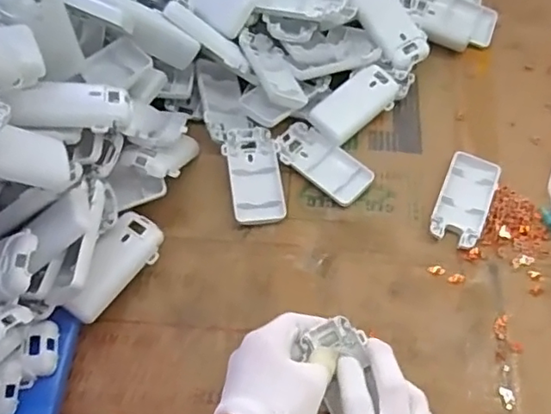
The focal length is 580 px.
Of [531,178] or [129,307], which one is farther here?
[531,178]

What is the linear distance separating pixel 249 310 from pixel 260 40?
0.265 meters

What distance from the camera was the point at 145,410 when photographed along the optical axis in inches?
17.47

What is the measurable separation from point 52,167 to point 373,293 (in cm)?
27.0

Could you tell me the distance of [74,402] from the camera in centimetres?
44.7

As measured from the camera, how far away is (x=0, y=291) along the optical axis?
397mm

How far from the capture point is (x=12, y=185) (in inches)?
17.01

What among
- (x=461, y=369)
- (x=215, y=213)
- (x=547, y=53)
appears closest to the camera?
(x=461, y=369)

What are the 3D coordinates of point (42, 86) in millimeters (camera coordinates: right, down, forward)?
(-168, -87, 425)

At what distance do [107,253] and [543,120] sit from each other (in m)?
0.440

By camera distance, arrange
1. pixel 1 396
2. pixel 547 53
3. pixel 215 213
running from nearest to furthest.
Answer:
pixel 1 396, pixel 215 213, pixel 547 53

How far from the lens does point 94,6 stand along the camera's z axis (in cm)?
45.9

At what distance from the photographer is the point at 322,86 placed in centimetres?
56.7

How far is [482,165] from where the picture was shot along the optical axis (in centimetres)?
53.3

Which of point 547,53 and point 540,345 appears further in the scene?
point 547,53

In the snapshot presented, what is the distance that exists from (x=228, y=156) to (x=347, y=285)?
6.21 inches

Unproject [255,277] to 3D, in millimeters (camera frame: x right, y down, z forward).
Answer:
(-17, 60, 494)

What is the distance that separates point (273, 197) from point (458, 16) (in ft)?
0.998

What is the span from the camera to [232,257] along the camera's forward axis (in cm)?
50.3

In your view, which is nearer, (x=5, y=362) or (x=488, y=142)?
(x=5, y=362)

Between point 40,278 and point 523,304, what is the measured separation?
38.1 centimetres

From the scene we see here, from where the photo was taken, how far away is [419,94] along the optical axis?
23.14 inches

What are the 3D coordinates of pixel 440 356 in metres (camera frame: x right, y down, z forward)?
(0.133, 0.121, 0.462)
